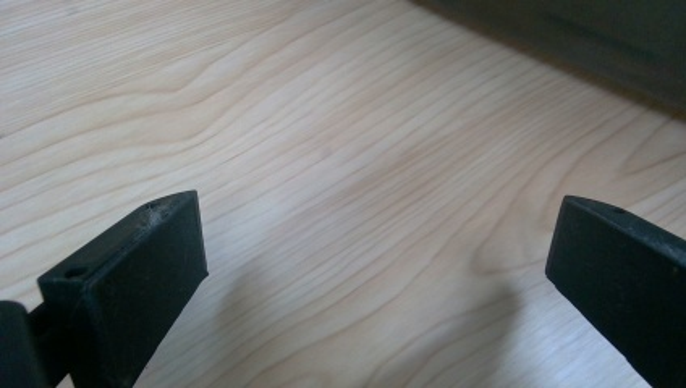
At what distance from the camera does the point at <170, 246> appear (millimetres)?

70 millimetres or so.

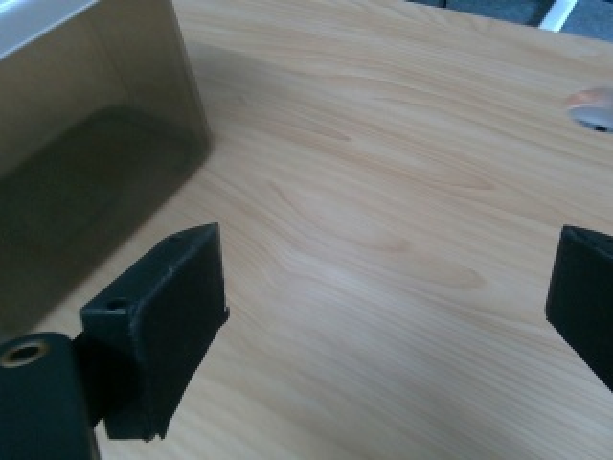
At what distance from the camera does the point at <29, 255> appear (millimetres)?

257 millimetres or so.

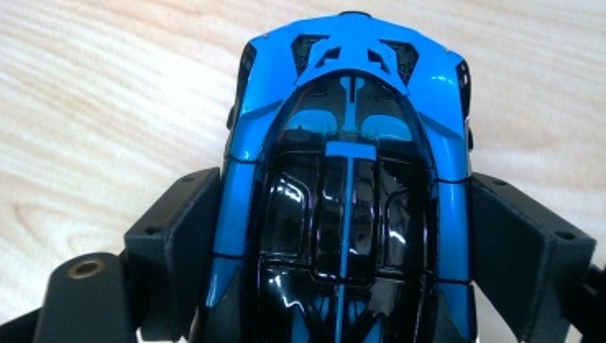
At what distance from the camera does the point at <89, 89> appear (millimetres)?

178 millimetres or so.

